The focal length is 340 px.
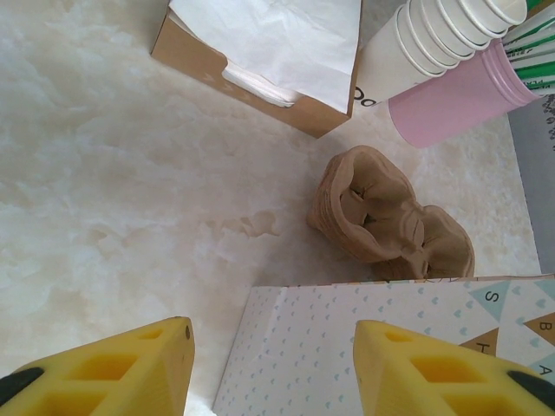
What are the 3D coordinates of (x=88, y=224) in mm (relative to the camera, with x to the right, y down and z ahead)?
(-147, 11, 270)

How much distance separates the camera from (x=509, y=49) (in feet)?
1.19

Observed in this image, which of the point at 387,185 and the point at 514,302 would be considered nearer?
the point at 514,302

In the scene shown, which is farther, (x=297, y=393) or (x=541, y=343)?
(x=297, y=393)

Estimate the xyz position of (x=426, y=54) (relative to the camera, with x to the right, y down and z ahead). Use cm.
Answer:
(15.7, -15.9, 34.3)

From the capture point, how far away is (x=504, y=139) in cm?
66.5

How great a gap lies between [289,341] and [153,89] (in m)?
0.26

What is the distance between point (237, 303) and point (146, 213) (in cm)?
11.6

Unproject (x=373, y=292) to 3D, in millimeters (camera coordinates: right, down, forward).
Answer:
(59, 47, 197)

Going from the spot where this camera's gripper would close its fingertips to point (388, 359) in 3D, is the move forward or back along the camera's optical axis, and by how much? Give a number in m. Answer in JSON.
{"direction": "back", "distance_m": 0.025}

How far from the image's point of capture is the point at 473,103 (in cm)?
41.2

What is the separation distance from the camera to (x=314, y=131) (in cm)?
39.9

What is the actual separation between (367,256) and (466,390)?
0.28 m

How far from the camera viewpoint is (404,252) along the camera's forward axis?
1.139 feet

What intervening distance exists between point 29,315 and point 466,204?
58.0cm

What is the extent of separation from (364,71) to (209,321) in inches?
12.90

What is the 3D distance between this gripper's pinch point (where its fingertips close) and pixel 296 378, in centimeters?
14.2

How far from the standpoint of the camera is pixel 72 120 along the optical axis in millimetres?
281

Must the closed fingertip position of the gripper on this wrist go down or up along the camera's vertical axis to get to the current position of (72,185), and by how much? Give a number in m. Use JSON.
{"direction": "up", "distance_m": 0.055}

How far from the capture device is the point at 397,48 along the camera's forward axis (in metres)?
0.36

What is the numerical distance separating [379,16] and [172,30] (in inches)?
15.42

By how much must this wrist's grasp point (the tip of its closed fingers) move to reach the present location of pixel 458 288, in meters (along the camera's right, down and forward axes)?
(0.084, 0.001, 0.061)

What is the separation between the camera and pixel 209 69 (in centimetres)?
32.7

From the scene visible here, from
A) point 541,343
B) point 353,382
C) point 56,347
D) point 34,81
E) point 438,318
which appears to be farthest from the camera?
point 34,81

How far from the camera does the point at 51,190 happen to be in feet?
0.86

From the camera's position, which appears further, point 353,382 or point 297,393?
point 297,393

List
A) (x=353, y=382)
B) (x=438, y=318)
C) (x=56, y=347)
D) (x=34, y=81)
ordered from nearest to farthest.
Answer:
1. (x=438, y=318)
2. (x=353, y=382)
3. (x=56, y=347)
4. (x=34, y=81)
